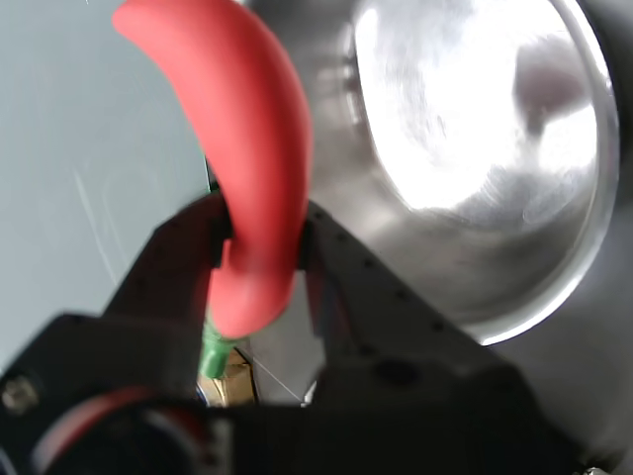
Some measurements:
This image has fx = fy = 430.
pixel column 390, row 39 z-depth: 242mm.
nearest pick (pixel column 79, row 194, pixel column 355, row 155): Pixel column 355, row 155.
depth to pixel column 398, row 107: 265mm.
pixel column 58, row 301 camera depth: 416mm.
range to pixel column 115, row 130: 388mm.
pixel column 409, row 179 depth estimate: 277mm.
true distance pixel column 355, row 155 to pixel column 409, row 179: 40mm.
